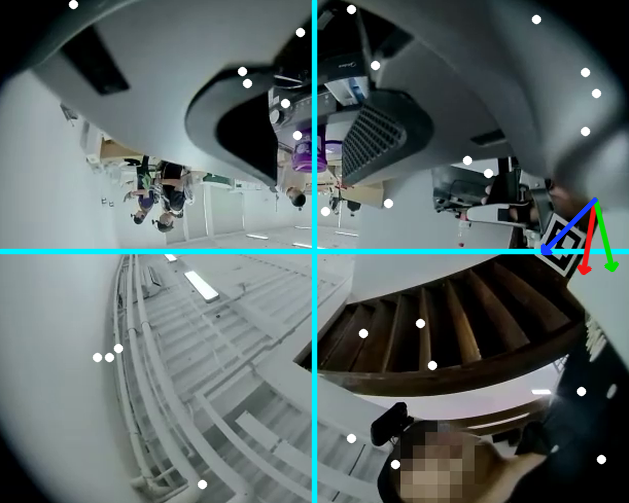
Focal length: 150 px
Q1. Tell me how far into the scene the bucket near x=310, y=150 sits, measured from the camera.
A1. It's roughly 2.0 feet from the lens.

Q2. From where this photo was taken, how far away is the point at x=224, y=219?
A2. It's about 15.9 feet away.

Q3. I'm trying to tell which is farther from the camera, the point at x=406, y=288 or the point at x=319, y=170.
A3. The point at x=406, y=288 sits farther back.

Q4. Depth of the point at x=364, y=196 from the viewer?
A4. Depth: 5.8 feet.

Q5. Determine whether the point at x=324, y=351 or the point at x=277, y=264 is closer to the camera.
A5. Should be the point at x=324, y=351.

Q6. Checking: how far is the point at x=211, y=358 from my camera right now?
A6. Depth: 3.9 feet.

